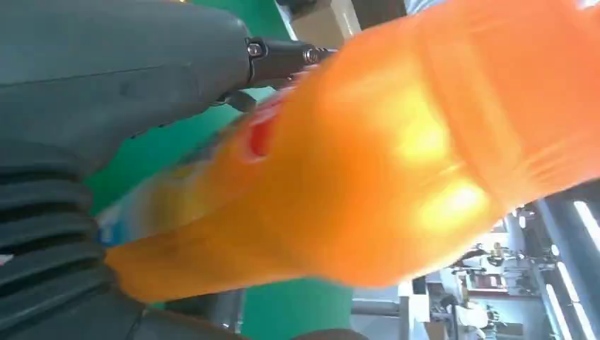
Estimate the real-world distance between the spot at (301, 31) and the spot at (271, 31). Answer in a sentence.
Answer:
The distance separating the spot at (301, 31) and the spot at (271, 31) is roughly 17.0 cm.
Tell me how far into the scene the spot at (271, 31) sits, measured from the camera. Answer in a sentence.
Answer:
Measured from the camera, the spot at (271, 31) is 68.3 cm away.
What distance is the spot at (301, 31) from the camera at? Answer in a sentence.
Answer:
The spot at (301, 31) has a depth from the camera of 82.5 cm.
